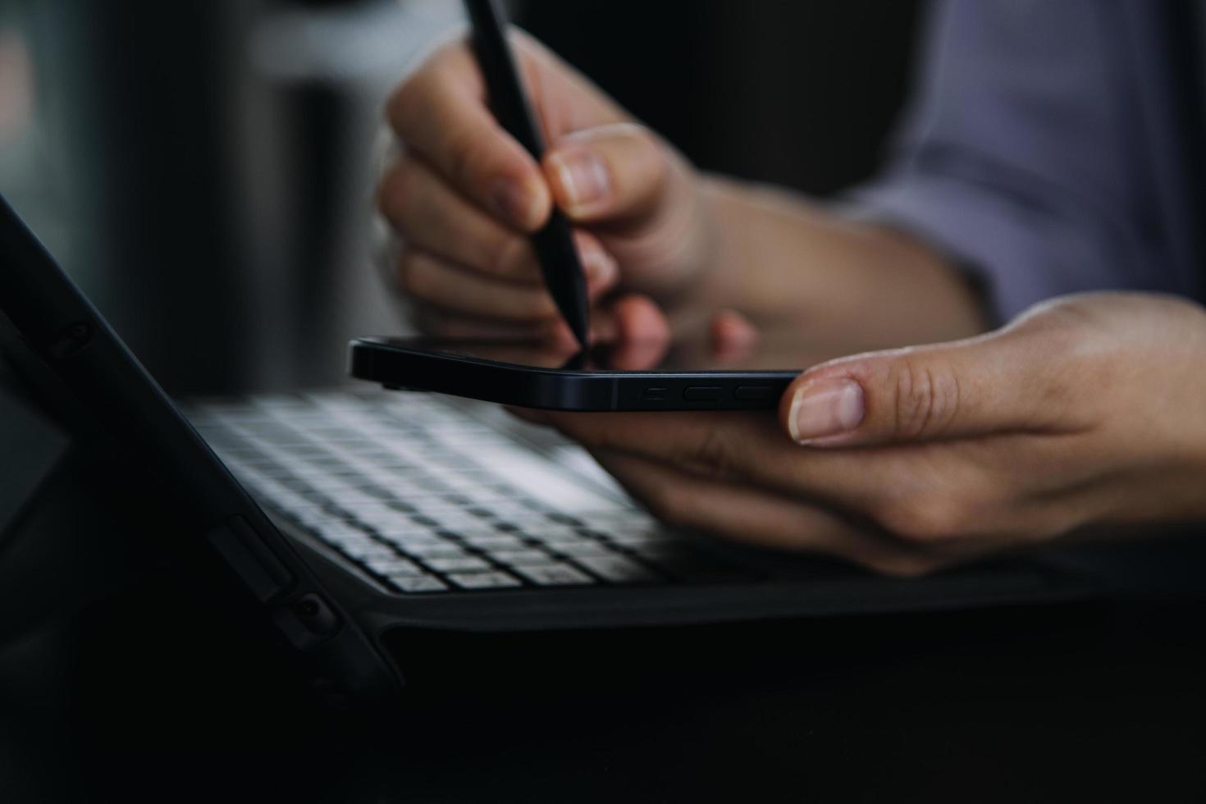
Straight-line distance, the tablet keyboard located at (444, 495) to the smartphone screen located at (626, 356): 6.4 cm.
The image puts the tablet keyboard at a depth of 42.1 cm.
